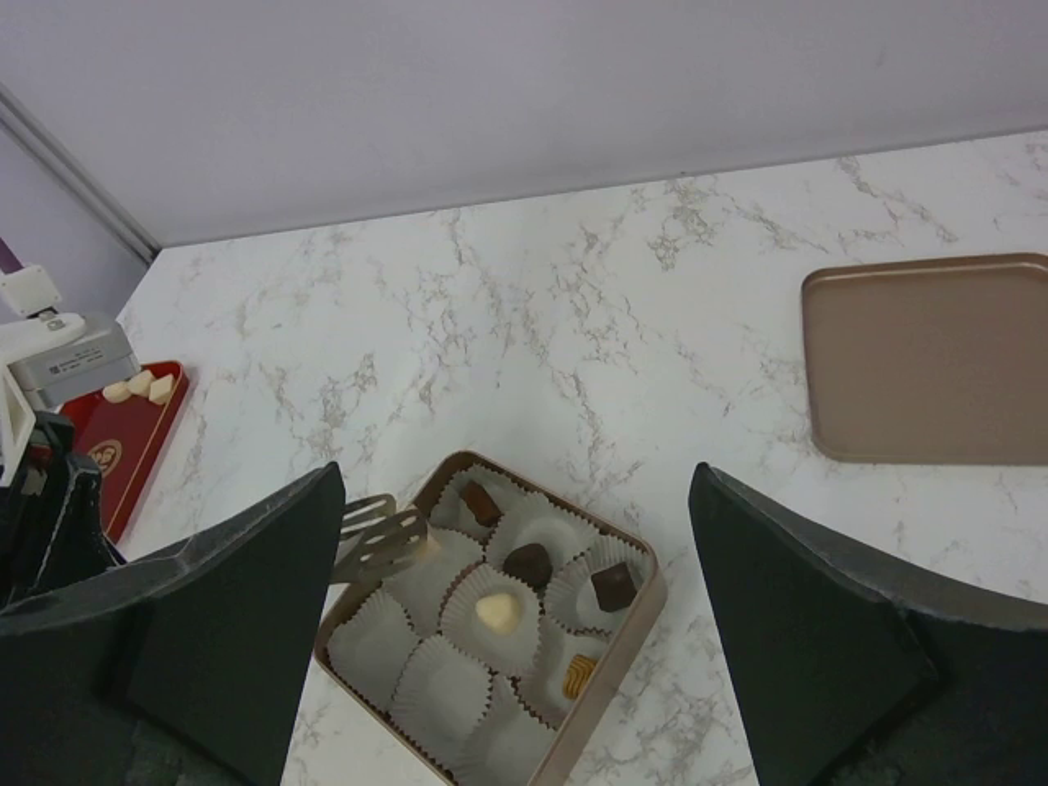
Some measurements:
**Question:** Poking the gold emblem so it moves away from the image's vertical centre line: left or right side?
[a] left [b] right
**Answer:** [b] right

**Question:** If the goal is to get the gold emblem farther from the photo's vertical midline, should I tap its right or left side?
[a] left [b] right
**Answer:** [b] right

